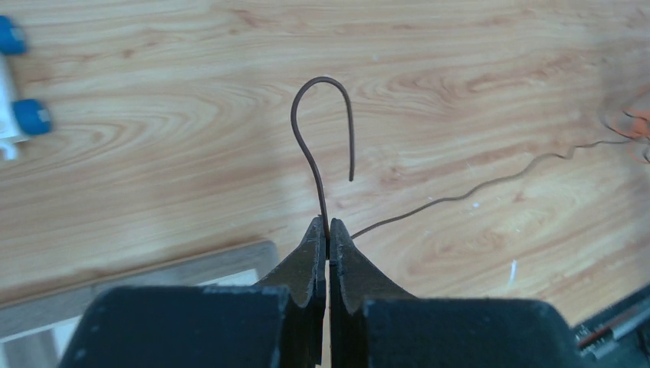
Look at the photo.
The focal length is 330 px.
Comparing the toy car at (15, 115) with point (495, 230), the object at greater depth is point (495, 230).
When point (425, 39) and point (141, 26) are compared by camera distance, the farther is point (425, 39).
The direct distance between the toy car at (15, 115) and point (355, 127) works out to 287 mm.
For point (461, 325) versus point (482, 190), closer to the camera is point (461, 325).
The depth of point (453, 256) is 402 mm.
